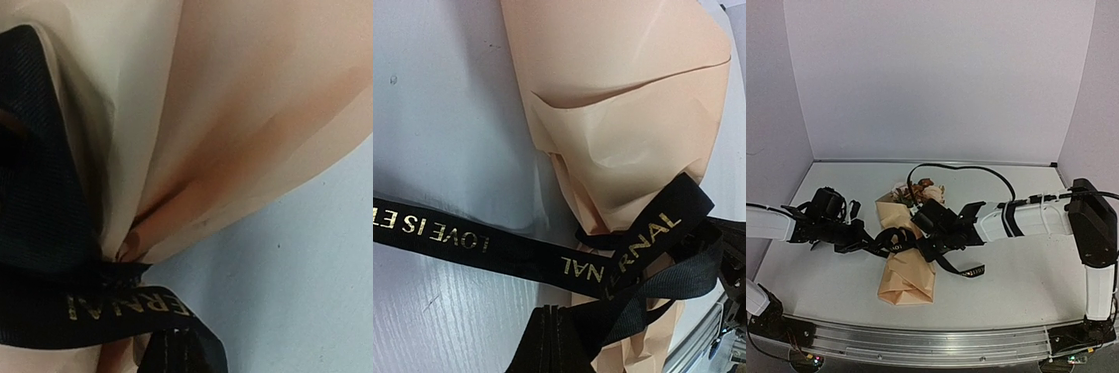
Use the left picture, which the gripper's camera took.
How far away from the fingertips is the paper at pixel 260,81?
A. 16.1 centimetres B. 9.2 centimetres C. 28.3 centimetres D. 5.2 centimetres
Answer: B
